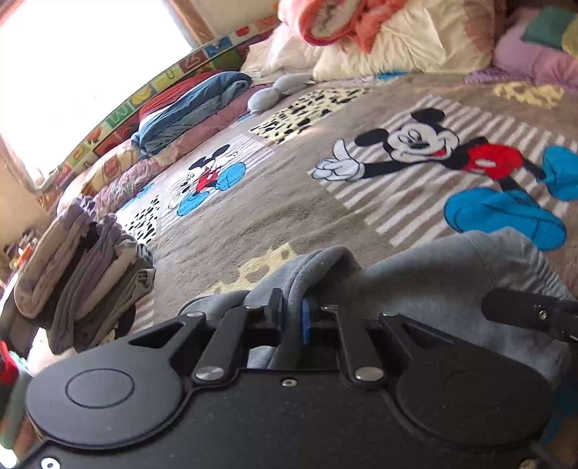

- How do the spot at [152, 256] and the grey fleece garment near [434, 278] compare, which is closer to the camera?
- the grey fleece garment near [434, 278]
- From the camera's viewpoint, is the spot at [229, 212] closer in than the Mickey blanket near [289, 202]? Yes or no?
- no
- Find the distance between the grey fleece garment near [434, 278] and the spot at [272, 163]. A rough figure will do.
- about 41cm
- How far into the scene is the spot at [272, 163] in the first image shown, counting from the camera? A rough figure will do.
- about 49cm
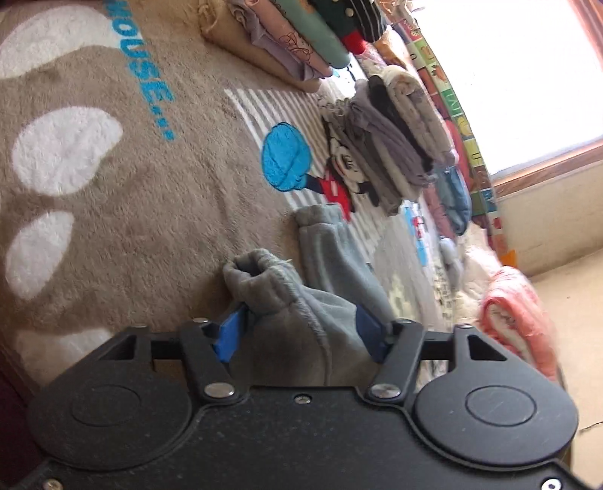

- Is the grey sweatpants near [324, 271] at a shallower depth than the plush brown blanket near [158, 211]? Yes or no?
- no
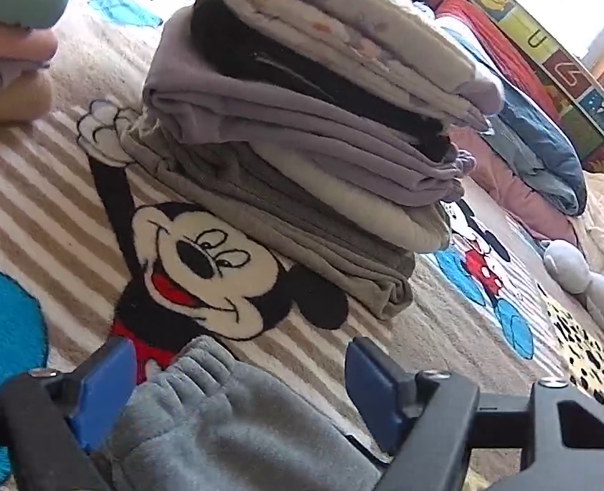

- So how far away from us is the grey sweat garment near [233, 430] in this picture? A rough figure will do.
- about 22cm
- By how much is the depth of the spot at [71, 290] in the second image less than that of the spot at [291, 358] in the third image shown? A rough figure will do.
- 20cm
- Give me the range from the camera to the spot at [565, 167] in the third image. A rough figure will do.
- about 117cm
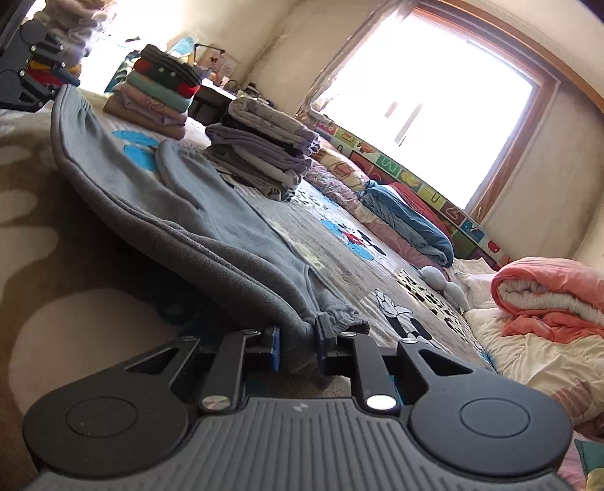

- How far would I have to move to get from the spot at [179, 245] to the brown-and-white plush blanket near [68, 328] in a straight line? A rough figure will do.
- about 10cm
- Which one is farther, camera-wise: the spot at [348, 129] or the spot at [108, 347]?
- the spot at [348, 129]
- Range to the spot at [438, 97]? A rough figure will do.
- about 162cm
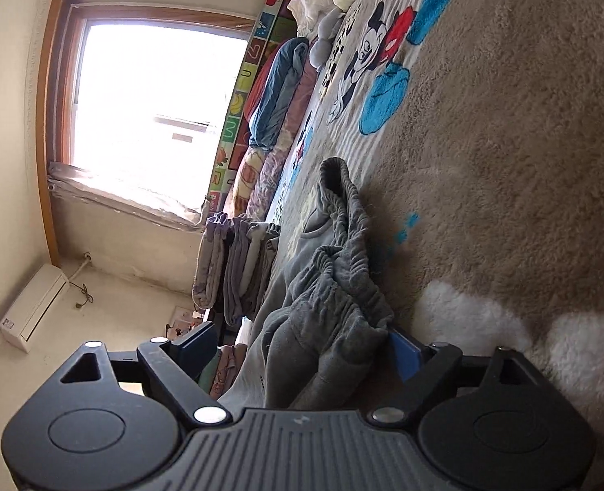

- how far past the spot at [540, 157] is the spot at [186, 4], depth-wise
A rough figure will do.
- about 123cm
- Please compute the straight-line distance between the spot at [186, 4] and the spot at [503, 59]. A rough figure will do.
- about 200cm
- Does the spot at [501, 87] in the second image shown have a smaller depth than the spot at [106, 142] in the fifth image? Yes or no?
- yes
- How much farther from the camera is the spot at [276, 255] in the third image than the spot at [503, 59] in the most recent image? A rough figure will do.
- 29cm
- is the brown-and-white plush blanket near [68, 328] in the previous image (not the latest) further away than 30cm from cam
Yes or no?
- no
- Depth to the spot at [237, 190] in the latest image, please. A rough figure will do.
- about 162cm
